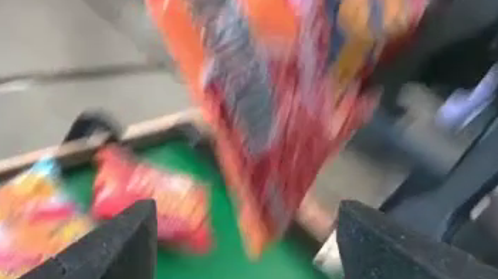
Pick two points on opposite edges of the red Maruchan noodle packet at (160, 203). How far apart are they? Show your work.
Real size: about 13.9 cm
Edges: (96, 178), (208, 222)
Apparent size = sqrt((208 - 96)^2 + (222 - 178)^2) = 120 px
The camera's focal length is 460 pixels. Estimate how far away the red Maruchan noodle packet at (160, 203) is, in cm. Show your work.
Distance = focal length * real size / apparent size = 460 * 13.9 / 120 = 53.3 cm
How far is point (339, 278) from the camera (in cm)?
64.8
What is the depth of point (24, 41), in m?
2.52
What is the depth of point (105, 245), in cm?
8.0
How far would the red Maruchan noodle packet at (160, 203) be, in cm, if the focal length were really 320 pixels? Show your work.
Distance = focal length * real size / apparent size = 320 * 13.9 / 120 = 37.1 cm
